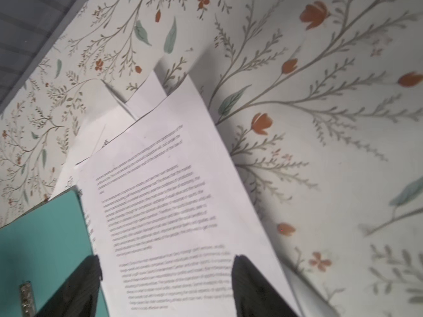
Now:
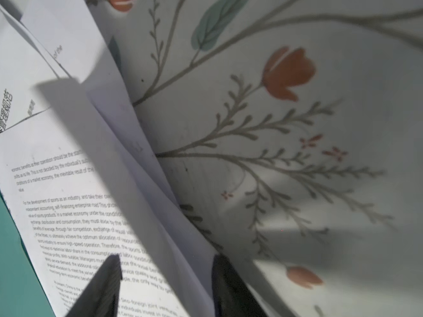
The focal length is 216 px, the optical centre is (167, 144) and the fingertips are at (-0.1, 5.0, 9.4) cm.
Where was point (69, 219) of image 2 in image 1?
[136, 202]
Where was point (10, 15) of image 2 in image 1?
[120, 100]
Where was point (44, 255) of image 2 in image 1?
[113, 241]
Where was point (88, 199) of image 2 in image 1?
[150, 180]
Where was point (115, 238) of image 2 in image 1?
[168, 203]
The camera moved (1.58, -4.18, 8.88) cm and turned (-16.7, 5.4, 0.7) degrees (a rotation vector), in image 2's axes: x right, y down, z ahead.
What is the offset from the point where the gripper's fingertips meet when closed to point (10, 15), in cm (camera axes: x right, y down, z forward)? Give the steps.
Match in image 1: (120, 100)
Lens distortion: small
Without the rotation = (120, 100) rotated by (16.7, -5.4, -0.7) degrees = (90, 27)
Parallax in x = 90 - 10 = 80 px
Pixels from centre = 90 - 167 = -77 px
Depth = (focal length · move right - pixels from centre · move ahead) / parallax = (216 · 1.58 - (-77) · 8.88) / 80 = (341.28 - (-683.76)) / 80 = 1025.04 / 80 = 12.8 cm
Right of the camera ≈ -9.3 cm
Down from the camera ≈ -7.2 cm
Offset = (right, down, depth) - fingertips = (-9.3, -7.2, 12.8) - (-0.1, 5.0, 9.4) = (-9.2, -12.2, 3.4) cm
Is that point where the fingertips would close? no
